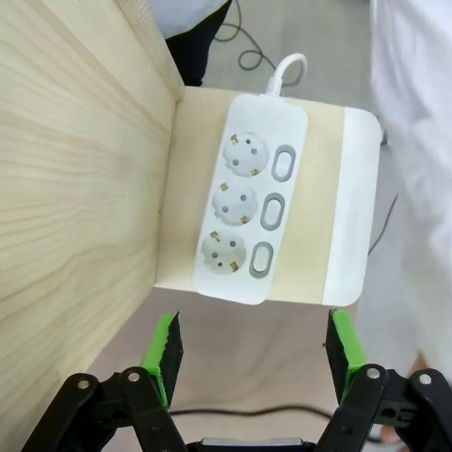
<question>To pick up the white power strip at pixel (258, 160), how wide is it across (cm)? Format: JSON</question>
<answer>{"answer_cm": 6.8}</answer>
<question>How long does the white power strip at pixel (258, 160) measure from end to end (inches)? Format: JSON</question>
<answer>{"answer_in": 7.2}</answer>
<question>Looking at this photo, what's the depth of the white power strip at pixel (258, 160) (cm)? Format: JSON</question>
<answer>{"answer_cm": 28.5}</answer>
